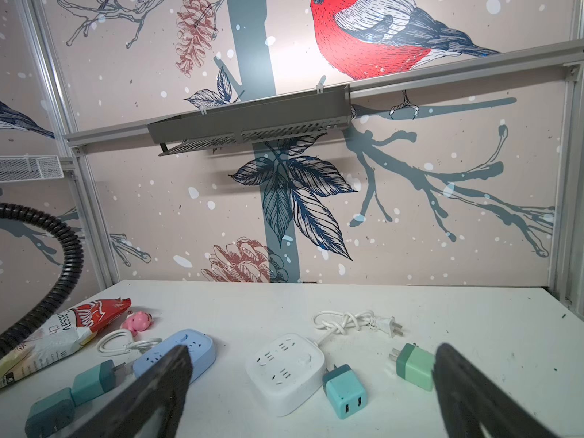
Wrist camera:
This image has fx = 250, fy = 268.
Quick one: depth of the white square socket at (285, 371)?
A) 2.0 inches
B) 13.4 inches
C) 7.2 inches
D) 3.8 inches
B

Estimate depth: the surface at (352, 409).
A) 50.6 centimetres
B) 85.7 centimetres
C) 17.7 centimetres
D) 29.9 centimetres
D

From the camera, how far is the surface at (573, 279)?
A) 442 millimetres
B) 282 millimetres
A

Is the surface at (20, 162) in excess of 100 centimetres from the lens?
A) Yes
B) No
B

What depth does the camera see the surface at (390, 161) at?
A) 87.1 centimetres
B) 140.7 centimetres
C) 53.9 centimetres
C

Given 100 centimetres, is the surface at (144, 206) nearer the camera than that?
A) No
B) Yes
B

